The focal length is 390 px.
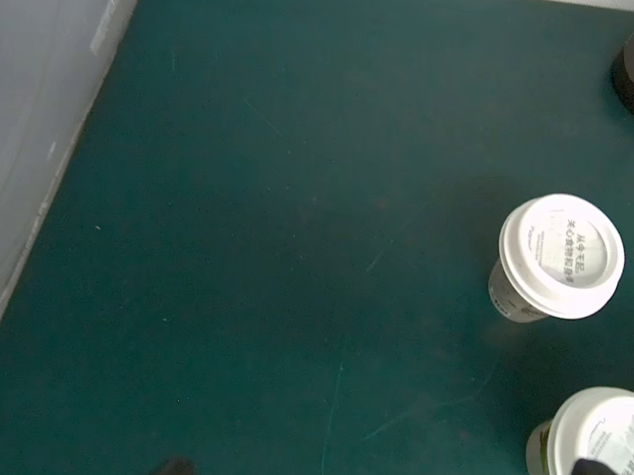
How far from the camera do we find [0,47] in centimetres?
35.7

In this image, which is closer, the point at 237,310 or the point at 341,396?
the point at 341,396

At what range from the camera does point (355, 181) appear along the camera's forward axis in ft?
1.092

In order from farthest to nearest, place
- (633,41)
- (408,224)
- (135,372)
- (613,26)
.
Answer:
(613,26) > (633,41) > (408,224) > (135,372)

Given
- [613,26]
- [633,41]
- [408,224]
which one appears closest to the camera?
[408,224]

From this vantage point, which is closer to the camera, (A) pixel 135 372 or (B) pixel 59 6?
(A) pixel 135 372

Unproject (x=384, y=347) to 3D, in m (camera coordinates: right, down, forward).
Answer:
(0.049, 0.073, 0.272)

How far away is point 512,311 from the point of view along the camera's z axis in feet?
0.841

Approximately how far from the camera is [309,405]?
262mm

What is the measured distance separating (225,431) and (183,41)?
0.337 meters

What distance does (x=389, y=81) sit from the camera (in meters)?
0.376

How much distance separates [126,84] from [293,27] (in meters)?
0.162

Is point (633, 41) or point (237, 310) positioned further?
point (633, 41)

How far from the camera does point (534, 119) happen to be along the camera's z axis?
343 mm

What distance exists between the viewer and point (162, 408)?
0.272 metres

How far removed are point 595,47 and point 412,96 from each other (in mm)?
205

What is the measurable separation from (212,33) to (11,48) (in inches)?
6.13

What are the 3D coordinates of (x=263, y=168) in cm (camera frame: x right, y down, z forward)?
(-4.1, -5.3, 34.6)

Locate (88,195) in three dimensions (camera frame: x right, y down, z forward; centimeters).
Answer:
(-17.4, -2.9, 34.8)

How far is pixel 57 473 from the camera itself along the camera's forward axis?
0.262m

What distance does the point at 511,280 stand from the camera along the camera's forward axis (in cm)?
21.9

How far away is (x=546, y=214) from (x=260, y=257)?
20.4 cm

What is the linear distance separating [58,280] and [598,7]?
561 millimetres
